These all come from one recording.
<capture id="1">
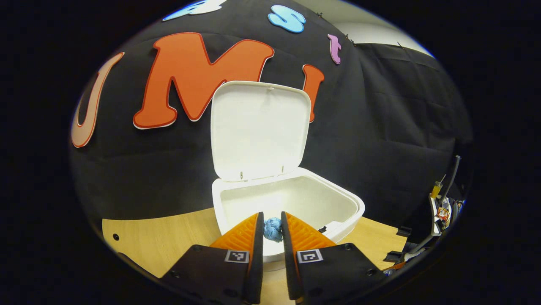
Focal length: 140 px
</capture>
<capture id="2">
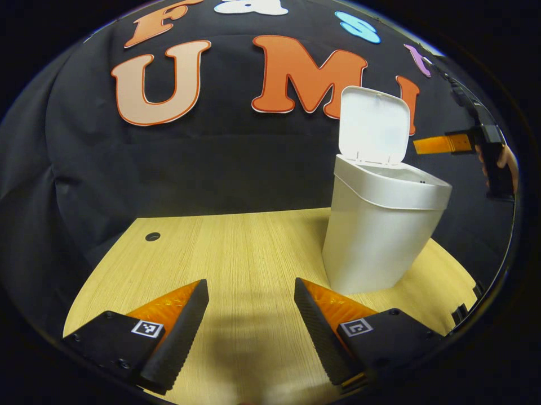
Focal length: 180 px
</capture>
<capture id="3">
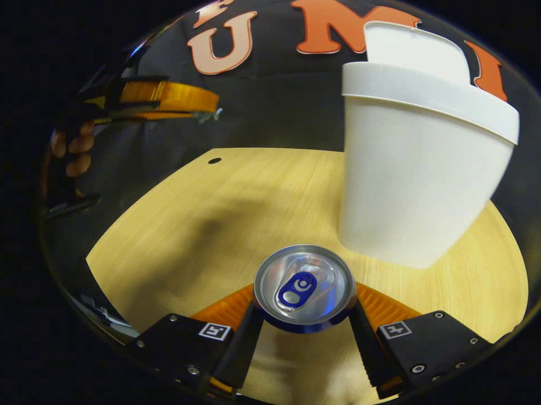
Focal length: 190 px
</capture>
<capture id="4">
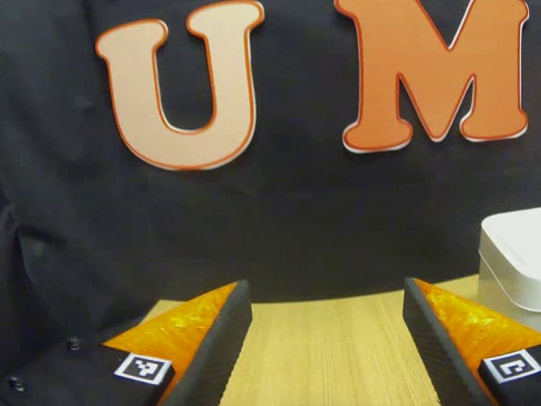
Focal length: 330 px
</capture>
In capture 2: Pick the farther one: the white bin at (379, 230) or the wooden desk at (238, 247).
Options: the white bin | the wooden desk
the wooden desk
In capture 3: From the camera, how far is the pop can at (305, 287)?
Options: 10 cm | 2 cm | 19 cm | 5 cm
10 cm
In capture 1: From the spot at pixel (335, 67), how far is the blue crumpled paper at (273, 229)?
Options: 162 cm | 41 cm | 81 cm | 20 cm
81 cm
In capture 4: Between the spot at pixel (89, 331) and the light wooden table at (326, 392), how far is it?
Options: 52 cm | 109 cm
52 cm
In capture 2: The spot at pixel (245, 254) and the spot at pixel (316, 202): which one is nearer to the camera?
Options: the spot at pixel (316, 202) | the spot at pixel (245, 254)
the spot at pixel (245, 254)
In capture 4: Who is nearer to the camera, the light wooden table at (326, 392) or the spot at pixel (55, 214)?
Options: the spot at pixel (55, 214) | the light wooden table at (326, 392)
the light wooden table at (326, 392)
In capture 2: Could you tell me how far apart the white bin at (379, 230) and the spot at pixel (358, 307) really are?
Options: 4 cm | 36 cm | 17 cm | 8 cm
17 cm
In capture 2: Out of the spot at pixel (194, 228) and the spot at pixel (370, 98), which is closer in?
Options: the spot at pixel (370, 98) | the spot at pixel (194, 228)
the spot at pixel (370, 98)
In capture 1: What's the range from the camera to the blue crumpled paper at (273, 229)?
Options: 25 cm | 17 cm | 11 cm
11 cm
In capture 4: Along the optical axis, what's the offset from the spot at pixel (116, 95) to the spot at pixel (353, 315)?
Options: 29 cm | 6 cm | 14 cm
14 cm
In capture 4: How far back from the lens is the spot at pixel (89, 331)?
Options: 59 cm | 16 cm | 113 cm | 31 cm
59 cm
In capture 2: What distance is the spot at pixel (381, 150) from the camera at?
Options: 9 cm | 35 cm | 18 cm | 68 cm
35 cm
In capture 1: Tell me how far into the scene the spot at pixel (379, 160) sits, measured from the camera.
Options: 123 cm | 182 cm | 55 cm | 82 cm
55 cm
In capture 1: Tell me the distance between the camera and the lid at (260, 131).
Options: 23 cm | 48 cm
23 cm
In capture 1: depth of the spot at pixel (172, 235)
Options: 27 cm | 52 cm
27 cm
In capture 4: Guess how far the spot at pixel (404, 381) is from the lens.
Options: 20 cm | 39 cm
39 cm
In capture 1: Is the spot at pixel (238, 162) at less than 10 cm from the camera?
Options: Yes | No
No
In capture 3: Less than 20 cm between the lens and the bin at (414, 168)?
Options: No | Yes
Yes
